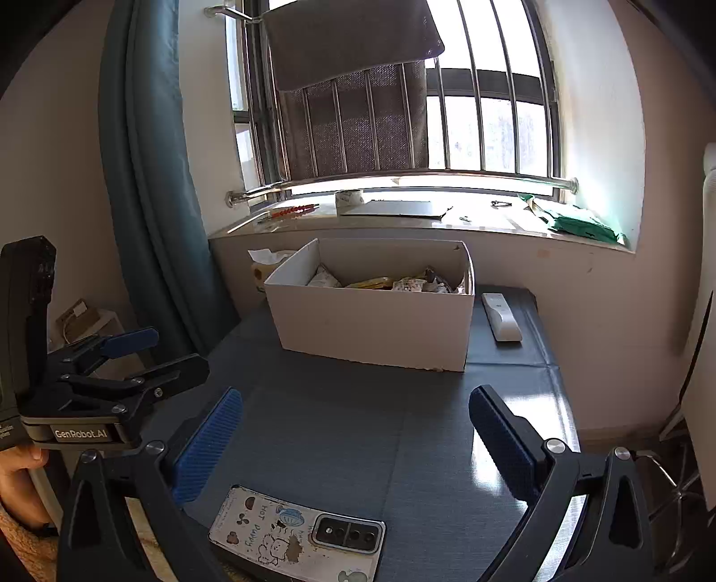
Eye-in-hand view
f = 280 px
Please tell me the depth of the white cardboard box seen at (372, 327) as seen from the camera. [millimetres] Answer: 357
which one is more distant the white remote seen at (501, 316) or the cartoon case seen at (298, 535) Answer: white remote
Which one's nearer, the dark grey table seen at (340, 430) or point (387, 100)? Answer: dark grey table seen at (340, 430)
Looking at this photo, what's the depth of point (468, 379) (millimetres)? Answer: 339
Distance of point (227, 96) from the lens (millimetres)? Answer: 731
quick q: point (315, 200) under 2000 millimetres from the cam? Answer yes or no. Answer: yes
